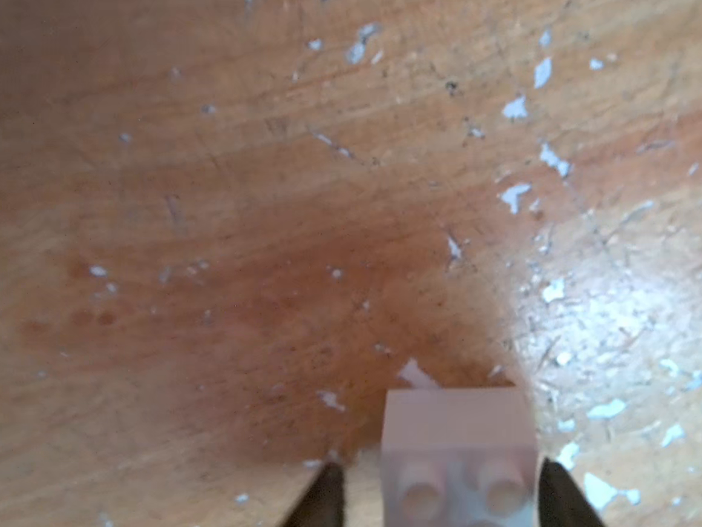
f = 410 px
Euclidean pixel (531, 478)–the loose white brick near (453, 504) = 1.7 cm.
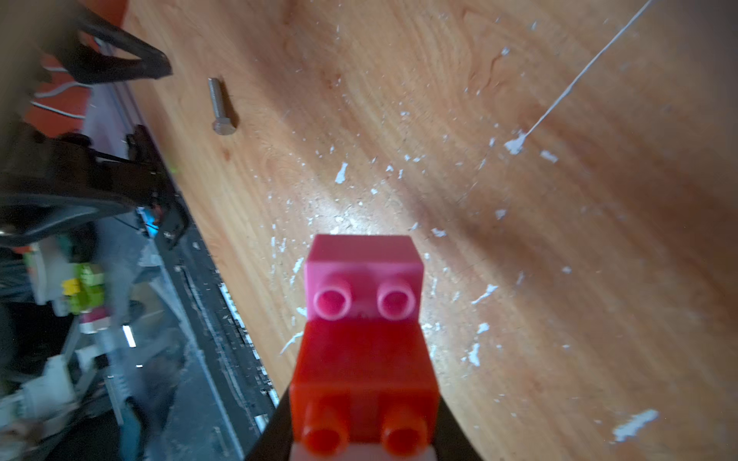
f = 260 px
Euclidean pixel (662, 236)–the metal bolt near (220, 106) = 39.8 cm.
